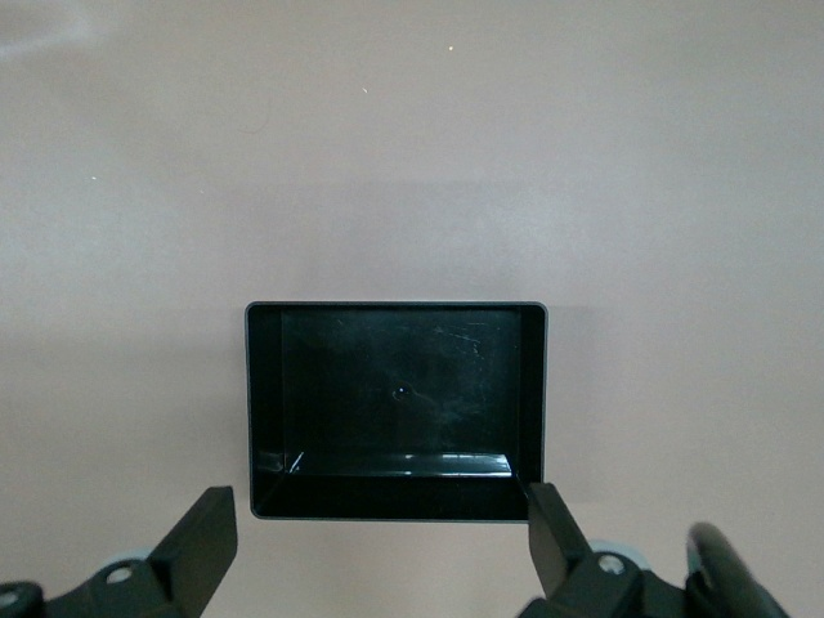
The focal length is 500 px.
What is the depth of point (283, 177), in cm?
62.1
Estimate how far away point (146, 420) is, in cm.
64.7
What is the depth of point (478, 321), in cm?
62.0
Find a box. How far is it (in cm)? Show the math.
Pixel: (395, 411)
Endpoints: (249, 412), (543, 412)
Apparent size = 543 − 249 = 294 px
Physical size ≈ 33.8 cm
Distance = focal length × physical size / apparent size = 500 × 33.8 / 294 = 57.5 cm
